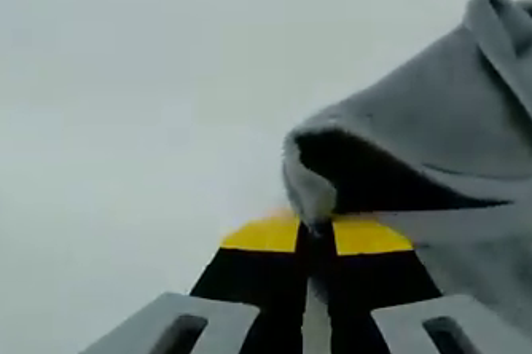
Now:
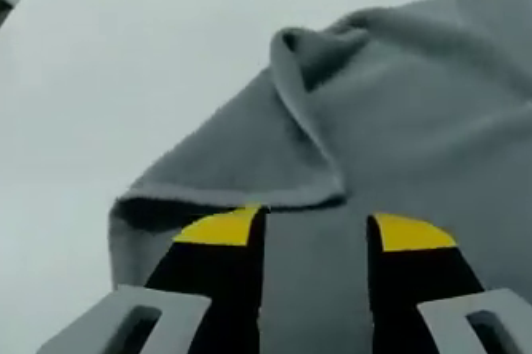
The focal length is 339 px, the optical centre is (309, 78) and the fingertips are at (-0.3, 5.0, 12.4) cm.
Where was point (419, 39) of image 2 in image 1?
out of view
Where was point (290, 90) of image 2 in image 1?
[500, 55]
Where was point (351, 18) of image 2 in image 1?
[529, 4]
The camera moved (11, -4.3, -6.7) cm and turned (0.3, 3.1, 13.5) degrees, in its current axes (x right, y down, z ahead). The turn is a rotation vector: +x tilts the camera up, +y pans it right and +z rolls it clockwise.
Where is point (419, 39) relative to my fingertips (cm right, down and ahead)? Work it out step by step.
Match in image 1: out of view, so can't triangulate
Estimated depth ≈ 28.9 cm
Right of the camera ≈ 9.8 cm
Down from the camera ≈ -3.5 cm
From the fingertips = (right, down, depth) − fingertips = (9.8, -3.5, 28.9) − (-0.3, 5.0, 12.4) = (10.1, -8.5, 16.5) cm
Is that point where the fingertips would close? no
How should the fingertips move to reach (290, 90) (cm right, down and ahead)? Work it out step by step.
Match in image 1: (500, 55)
Lens distortion: too large to triangulate
Estimated depth ≈ 23.5 cm
Right of the camera = (x − centre x) × depth ÷ focal length = (290 − 309) × 23.5 ÷ 339 = -1.3 cm
Down from the camera = (y − centre y) × depth ÷ focal length = (90 − 78) × 23.5 ÷ 339 = 0.8 cm
From the fingertips = (right, down, depth) − fingertips = (-1.3, 0.8, 23.5) − (-0.3, 5.0, 12.4) = (-1.0, -4.2, 11.1) cm
Is that point where the fingertips would close? no
